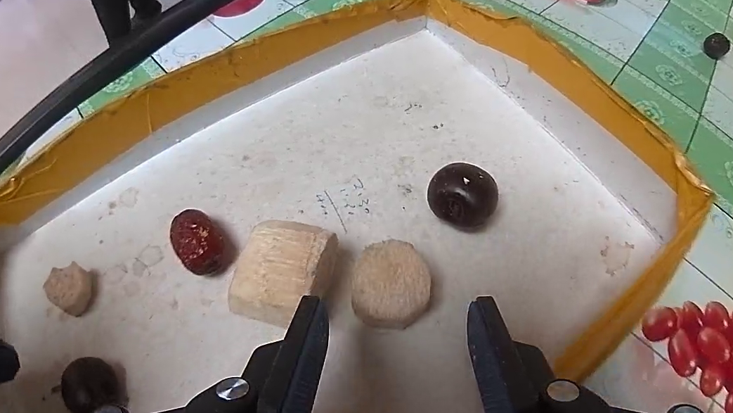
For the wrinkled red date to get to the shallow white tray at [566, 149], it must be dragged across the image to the right.
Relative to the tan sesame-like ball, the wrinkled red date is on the left in the image.
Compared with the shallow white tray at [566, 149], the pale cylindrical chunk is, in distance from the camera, closer.
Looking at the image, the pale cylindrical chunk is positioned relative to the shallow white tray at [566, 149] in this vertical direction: down.
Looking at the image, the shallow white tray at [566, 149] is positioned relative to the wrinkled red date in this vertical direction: up.
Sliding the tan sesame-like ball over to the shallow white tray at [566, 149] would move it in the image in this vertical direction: up.
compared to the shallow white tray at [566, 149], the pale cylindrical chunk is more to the left in this shot.
